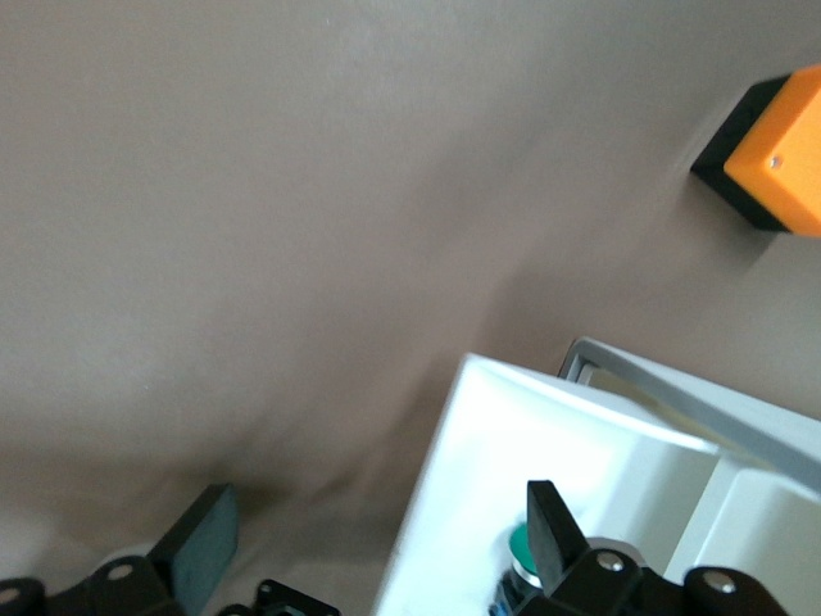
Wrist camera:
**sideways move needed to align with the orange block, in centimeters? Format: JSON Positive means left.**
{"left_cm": -22.0}

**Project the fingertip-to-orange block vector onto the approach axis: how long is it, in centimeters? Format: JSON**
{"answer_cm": 13.4}

